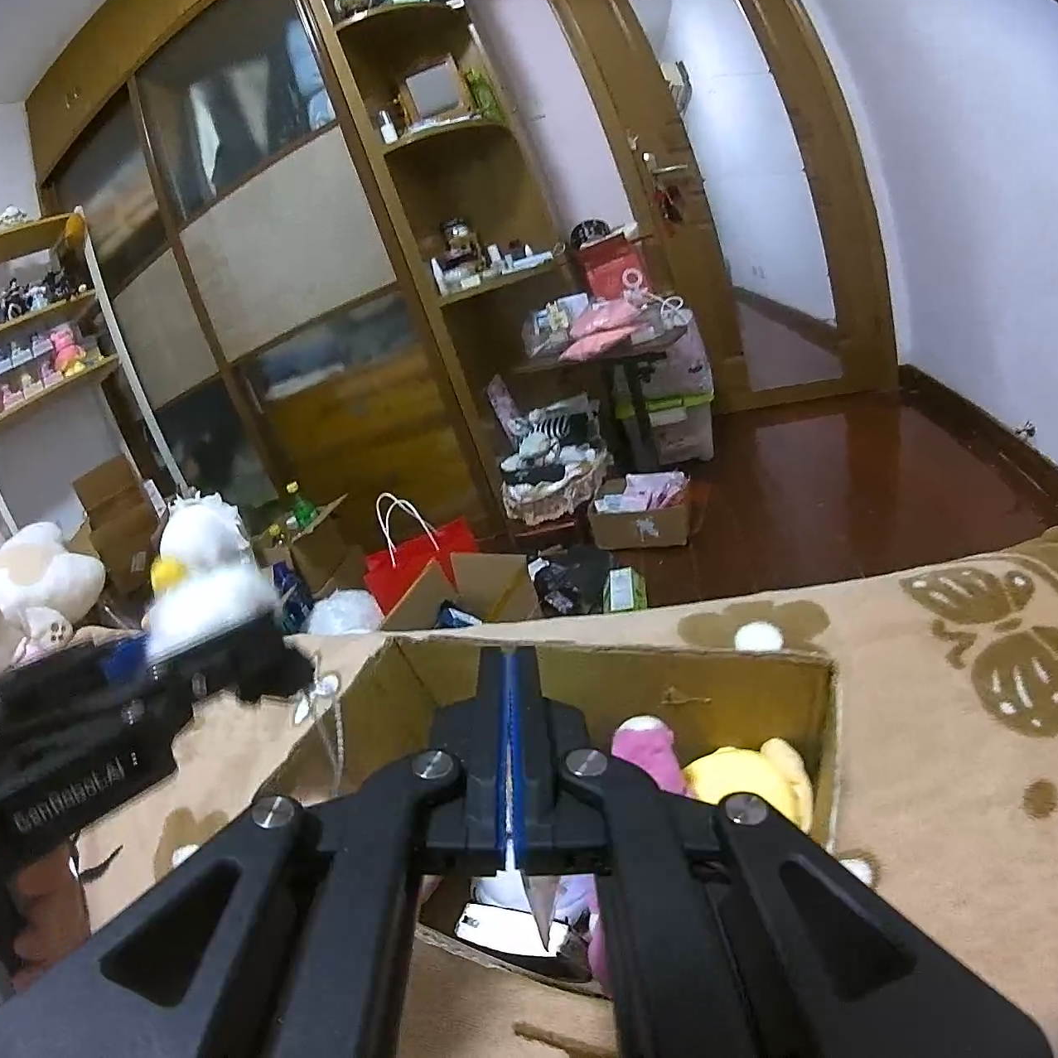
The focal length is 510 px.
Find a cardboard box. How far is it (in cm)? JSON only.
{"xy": [656, 529], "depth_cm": 115.9}
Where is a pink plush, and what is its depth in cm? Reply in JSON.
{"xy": [642, 741], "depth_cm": 18.0}
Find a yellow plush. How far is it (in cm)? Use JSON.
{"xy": [771, 771], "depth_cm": 18.4}
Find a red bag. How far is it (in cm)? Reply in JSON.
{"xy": [393, 569], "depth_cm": 93.4}
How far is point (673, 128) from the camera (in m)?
1.235
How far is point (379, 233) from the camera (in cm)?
108.2
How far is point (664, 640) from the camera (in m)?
0.363
